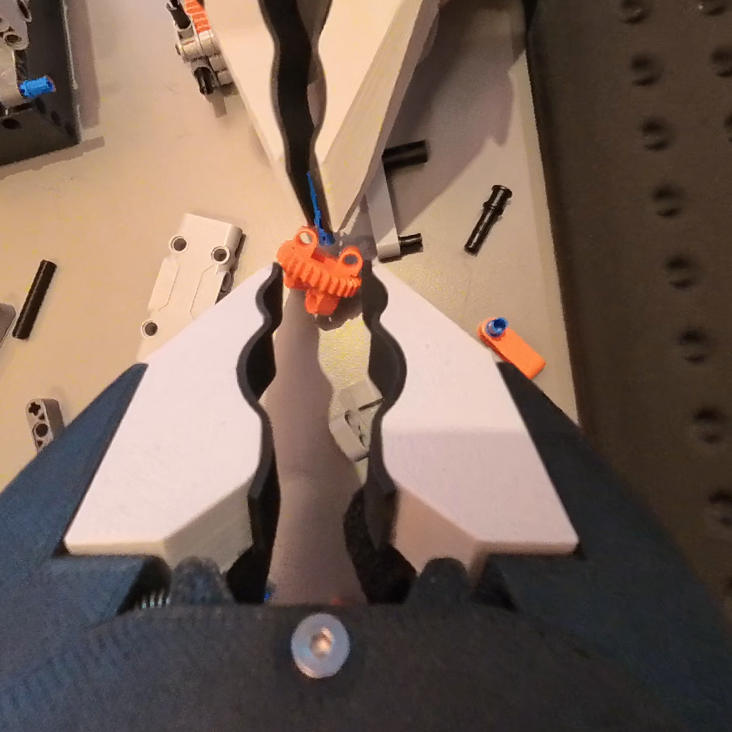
need distance pixel (151, 236) to pixel (474, 13)
[1] 0.015 meters [2] 0.033 meters [3] 0.150 meters [4] 0.070 meters
=> 3
need distance pixel (161, 421) to pixel (561, 269)
[1] 0.235 meters [2] 0.136 meters
=> 2
need distance pixel (479, 585) to pixel (219, 416)
[1] 0.047 meters [2] 0.016 meters [3] 0.027 meters [4] 0.009 meters
=> 1
Range to pixel (161, 421)?
[1] 0.030 meters [2] 0.049 meters [3] 0.129 meters [4] 0.079 meters
=> 4
What's the camera's distance to pixel (151, 236)?
[1] 0.170 meters [2] 0.256 meters
=> 1
I'd like the distance from the camera to pixel (561, 269).
[1] 0.466 meters [2] 0.095 meters [3] 0.274 meters [4] 0.161 meters
=> 4
Which of pixel (474, 13) and pixel (28, 589) is at the front, depth-wise?
[1] pixel (474, 13) [2] pixel (28, 589)
=> 2
